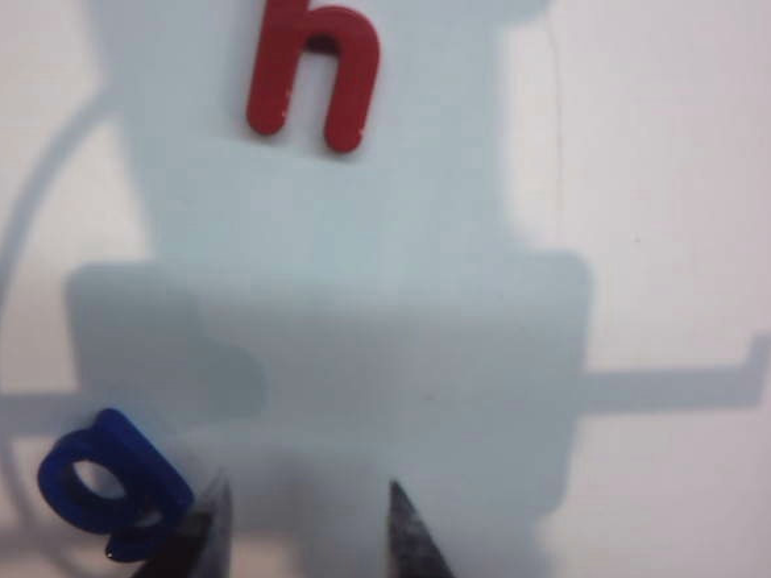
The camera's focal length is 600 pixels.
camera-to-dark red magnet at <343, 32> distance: 102 mm
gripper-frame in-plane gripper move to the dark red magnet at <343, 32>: right by 5 mm; up by 62 mm
